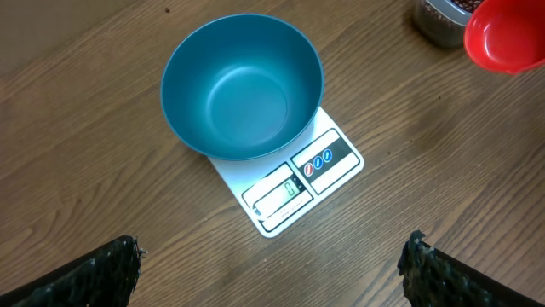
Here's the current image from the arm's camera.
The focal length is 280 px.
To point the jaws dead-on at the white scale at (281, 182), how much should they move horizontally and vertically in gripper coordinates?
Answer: Shift 0.4 in to the right and 4.1 in down.
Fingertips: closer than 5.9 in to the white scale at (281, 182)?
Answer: No
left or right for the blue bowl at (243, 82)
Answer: Left, I think.
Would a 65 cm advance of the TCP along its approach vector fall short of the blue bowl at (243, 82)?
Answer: No
